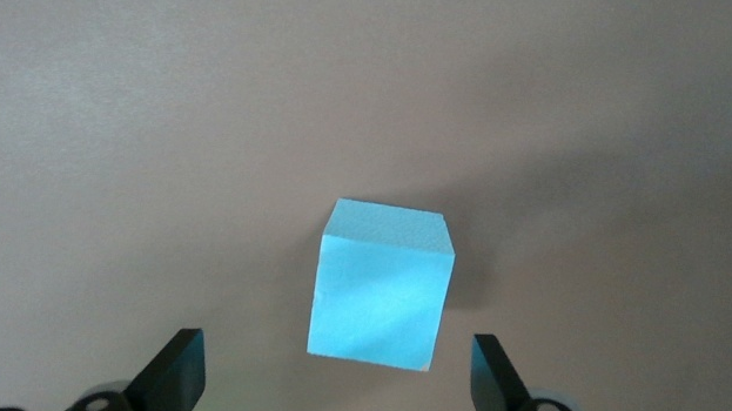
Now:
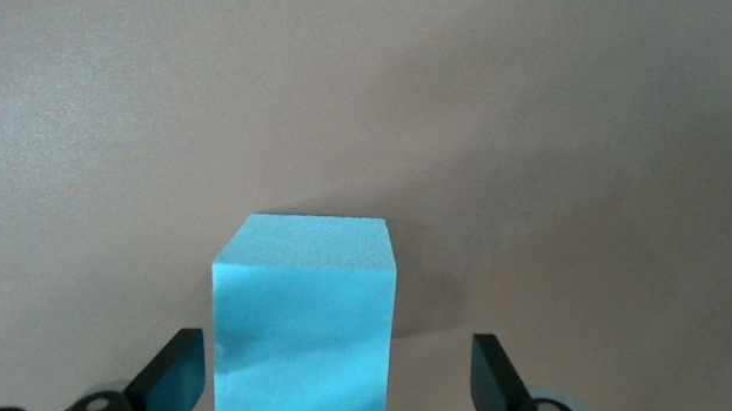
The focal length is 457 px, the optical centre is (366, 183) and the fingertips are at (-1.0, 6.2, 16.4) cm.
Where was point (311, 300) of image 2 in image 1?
[388, 269]
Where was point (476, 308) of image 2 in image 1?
[511, 294]
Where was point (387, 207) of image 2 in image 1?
[446, 203]
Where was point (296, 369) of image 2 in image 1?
[371, 318]
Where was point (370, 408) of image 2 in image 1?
[421, 354]
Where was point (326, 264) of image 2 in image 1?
[403, 245]
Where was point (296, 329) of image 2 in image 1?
[375, 289]
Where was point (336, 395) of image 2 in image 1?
[397, 341]
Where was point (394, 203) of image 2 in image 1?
[453, 201]
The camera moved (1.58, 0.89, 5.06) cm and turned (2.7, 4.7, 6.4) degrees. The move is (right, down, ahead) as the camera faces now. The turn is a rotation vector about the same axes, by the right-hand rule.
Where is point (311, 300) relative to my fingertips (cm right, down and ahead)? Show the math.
In image 1: (388, 269)
Lens distortion: small
Corrected for the turn = (388, 269) rotated by (-2.7, -4.7, -6.4) degrees = (361, 290)
Parallax in x = 361 − 311 = 50 px
Pixels from centre = 361 − 366 = -5 px
Depth = (focal length × move right − pixels from centre × move ahead) ÷ parallax = (457 × 1.58 − (-5) × 5.06) ÷ 50 = (722.06 − (-25.3)) ÷ 50 = 747.36 ÷ 50 = 14.9 cm
Right of the camera = (x − centre x) × depth ÷ focal length = (311 − 366) × 14.9 ÷ 457 = -1.8 cm
Down from the camera = (y − centre y) × depth ÷ focal length = (300 − 183) × 14.9 ÷ 457 = 3.8 cm
Offset = (right, down, depth) − fingertips = (-1.8, 3.8, 14.9) − (-1.0, 6.2, 16.4) = (-0.8, -2.4, -1.5) cm
Would the fingertips close on that exact spot? no
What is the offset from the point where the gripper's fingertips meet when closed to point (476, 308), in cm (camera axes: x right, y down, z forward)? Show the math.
In image 1: (511, 294)
Lens distortion: small
Corrected for the turn = (511, 294) rotated by (-2.7, -4.7, -6.4) degrees = (485, 299)
Parallax in x = 485 − 476 = 9 px, too small to triangulate
Depth ≈ 21.4 cm
Right of the camera = (x − centre x) × depth ÷ focal length = (476 − 366) × 21.4 ÷ 457 = 5.2 cm
Down from the camera = (y − centre y) × depth ÷ focal length = (308 − 183) × 21.4 ÷ 457 = 5.9 cm
Offset = (right, down, depth) − fingertips = (5.2, 5.9, 21.4) − (-1.0, 6.2, 16.4) = (6.2, -0.3, 5.0) cm
Would the fingertips close on that exact spot? no
